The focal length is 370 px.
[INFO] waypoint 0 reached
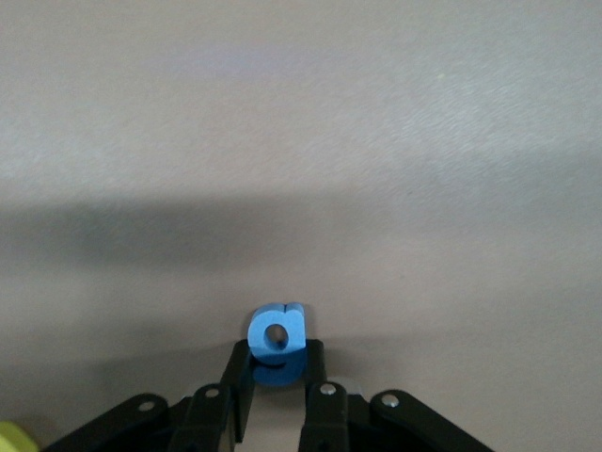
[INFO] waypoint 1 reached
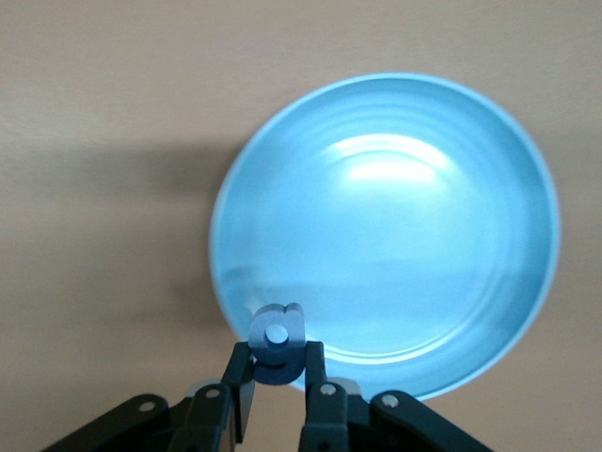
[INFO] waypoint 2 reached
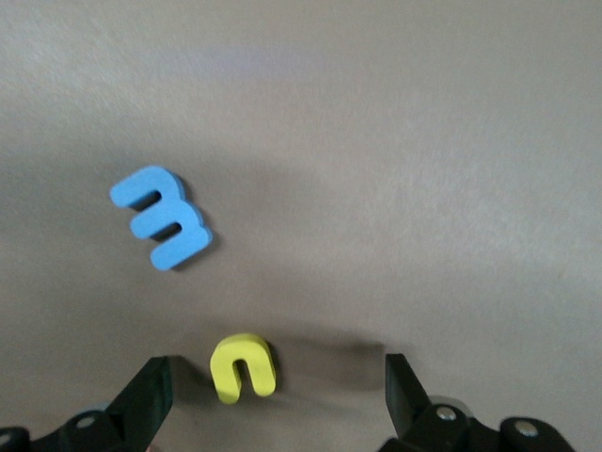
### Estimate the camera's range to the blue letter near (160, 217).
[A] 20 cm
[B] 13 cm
[B] 13 cm

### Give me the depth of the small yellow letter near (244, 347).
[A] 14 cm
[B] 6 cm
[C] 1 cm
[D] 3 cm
[A] 14 cm

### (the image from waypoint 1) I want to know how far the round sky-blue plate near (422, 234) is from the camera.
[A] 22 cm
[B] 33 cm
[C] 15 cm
[A] 22 cm

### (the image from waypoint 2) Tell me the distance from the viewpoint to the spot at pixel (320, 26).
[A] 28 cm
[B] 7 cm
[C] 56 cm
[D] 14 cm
[D] 14 cm

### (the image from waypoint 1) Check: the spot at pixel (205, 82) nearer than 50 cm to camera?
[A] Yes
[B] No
[A] Yes

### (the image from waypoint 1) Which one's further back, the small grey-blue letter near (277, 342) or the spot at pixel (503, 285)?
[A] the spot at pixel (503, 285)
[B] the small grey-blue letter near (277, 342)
[A] the spot at pixel (503, 285)

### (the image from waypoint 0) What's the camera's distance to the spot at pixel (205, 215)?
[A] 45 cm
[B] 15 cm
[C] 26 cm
[B] 15 cm

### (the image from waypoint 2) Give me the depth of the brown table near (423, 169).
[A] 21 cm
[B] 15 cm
[B] 15 cm

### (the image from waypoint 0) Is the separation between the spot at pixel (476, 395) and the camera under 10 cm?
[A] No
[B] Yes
[A] No

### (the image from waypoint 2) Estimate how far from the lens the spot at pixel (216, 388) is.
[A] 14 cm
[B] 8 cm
[A] 14 cm

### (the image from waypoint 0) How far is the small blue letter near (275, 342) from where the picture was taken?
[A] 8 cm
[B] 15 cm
[B] 15 cm

